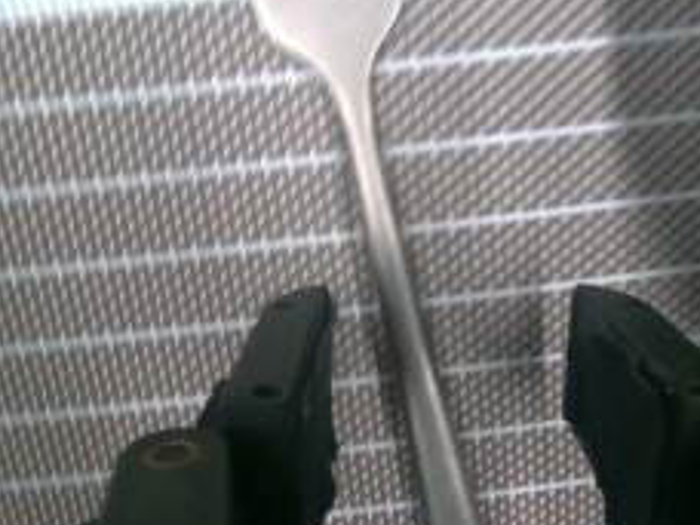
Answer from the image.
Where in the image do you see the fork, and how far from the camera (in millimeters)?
(403, 274), 111 millimetres
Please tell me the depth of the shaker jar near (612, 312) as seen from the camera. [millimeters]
not in the image
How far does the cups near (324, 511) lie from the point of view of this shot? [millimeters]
not visible
